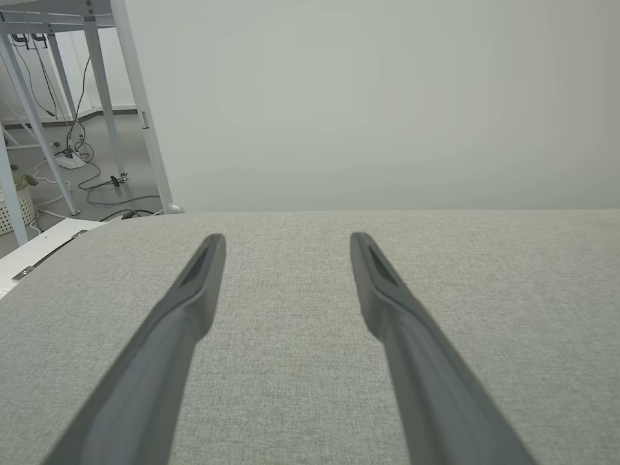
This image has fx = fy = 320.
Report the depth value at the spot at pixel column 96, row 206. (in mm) 1266mm
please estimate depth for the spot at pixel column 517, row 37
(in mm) 504mm
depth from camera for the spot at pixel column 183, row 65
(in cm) 54.2cm
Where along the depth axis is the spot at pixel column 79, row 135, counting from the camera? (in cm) 209.5cm
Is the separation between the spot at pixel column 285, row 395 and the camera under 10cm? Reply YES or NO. NO
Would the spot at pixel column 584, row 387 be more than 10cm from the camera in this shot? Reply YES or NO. YES
